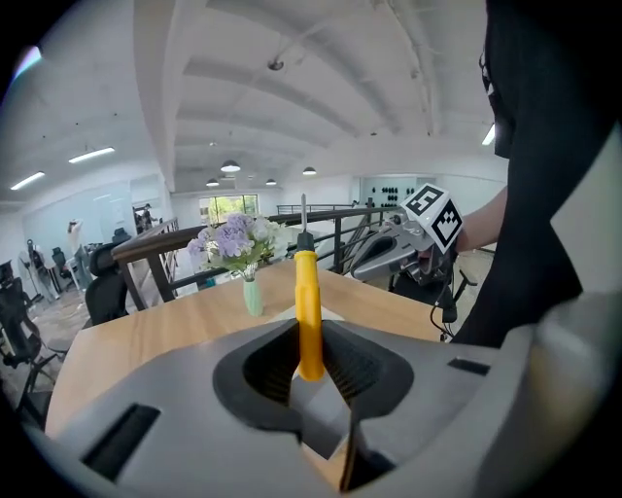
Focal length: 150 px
So how far away from us is the screwdriver at <308, 310> in this picture?
=> 0.11 m
How far off is the point at <217, 133> from the screwdriver at <308, 310>?
=> 4.97 m
Distance between the point at <330, 340> and the point at <348, 144> please
=> 6.15 m
How far is the point at <324, 159> from the point at <314, 125>?
=> 1.74 m
In this picture, how far from the camera is the point at <217, 133>?
=> 2.97 m
What depth does the camera see the point at <314, 125> at?
=> 3.64 m
